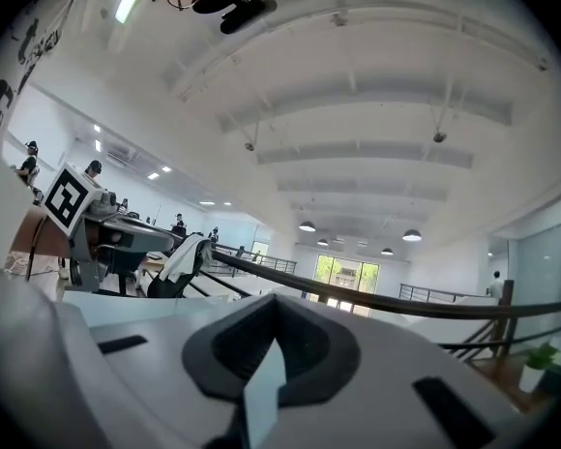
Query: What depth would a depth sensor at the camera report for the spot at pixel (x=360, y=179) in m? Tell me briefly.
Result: In this image, the depth of the spot at pixel (x=360, y=179) is roughly 4.23 meters.
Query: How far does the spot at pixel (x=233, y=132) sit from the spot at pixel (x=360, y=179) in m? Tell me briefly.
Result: distance from the spot at pixel (x=360, y=179) to the spot at pixel (x=233, y=132) is roughly 3.96 meters
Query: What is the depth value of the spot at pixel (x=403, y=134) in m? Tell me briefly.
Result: The spot at pixel (x=403, y=134) has a depth from the camera of 2.31 meters.
